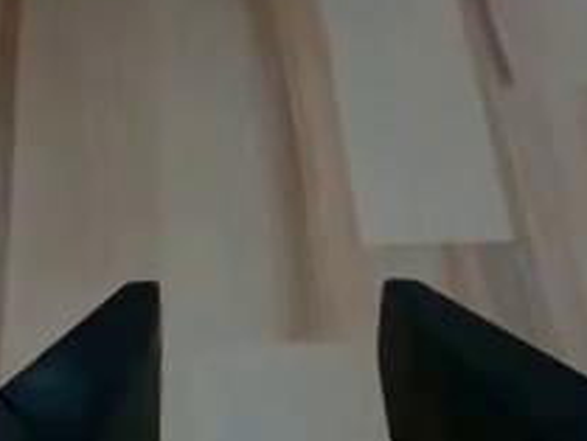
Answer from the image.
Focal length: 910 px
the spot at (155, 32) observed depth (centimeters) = 27.3
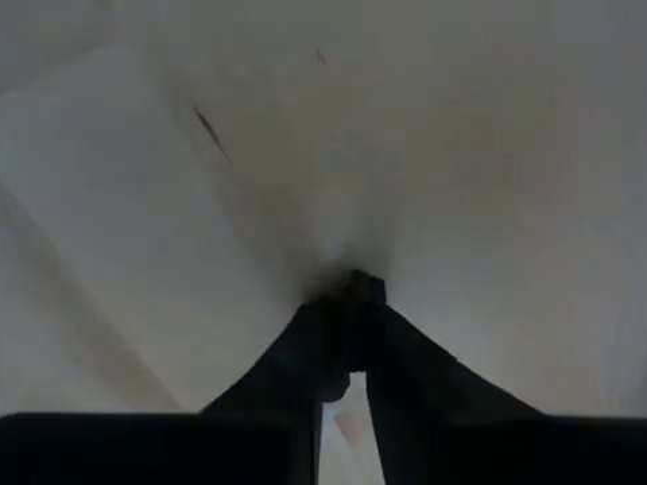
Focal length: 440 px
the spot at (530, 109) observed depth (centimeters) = 8.0
